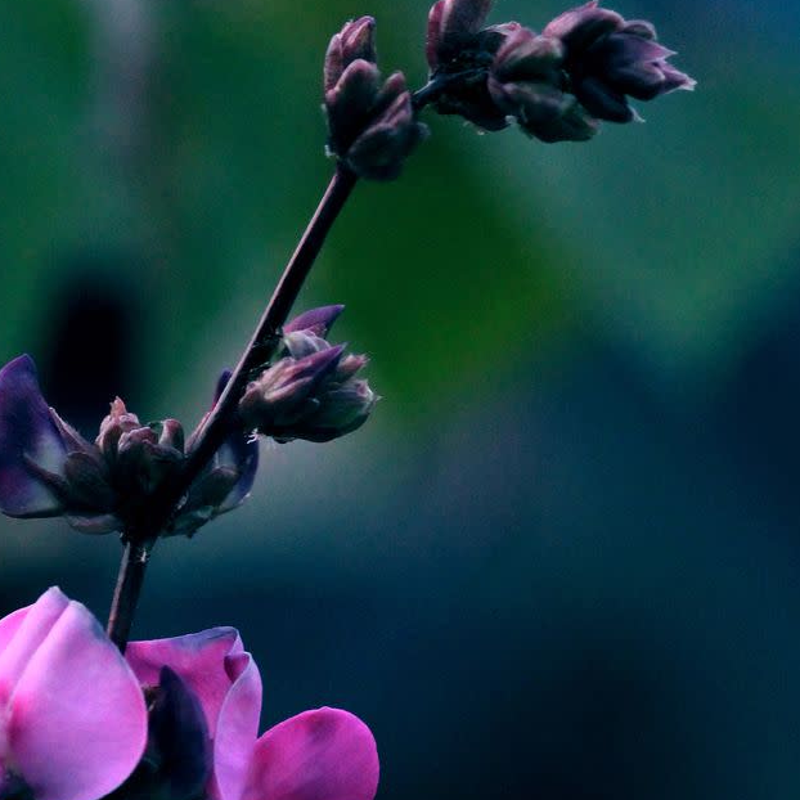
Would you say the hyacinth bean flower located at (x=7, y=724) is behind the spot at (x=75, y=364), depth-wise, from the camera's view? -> no
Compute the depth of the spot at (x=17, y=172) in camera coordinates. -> 43.9 centimetres
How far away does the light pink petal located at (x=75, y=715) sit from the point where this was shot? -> 21.2 centimetres
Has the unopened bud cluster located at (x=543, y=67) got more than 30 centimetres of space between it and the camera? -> no
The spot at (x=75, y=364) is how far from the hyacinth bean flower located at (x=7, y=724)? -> 37.5 centimetres
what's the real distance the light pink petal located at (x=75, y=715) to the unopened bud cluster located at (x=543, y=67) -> 6.3 centimetres
